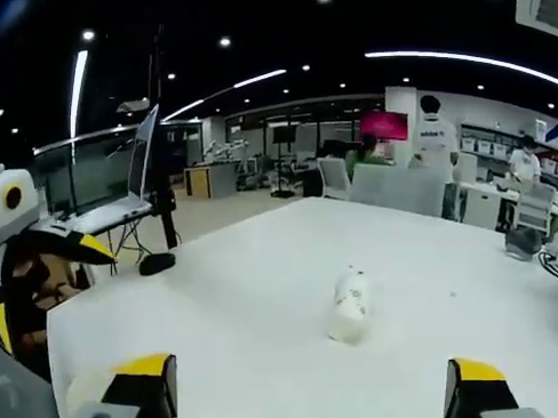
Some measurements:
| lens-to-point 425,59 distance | 303.1cm |
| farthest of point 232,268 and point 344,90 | Point 344,90 |
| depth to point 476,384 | 4.5cm |
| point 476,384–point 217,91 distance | 592.6cm |
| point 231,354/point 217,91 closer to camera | Point 231,354 |
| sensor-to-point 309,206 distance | 108.2cm |
